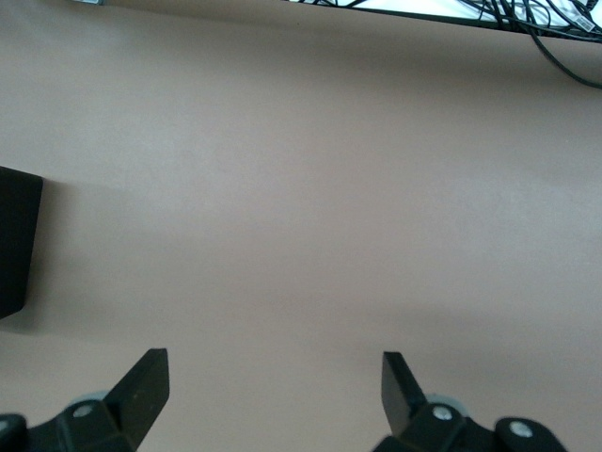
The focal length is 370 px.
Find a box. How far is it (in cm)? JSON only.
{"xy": [14, 240], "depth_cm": 53.2}
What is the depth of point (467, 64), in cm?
55.8
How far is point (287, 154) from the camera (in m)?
0.568
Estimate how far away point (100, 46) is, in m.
0.575
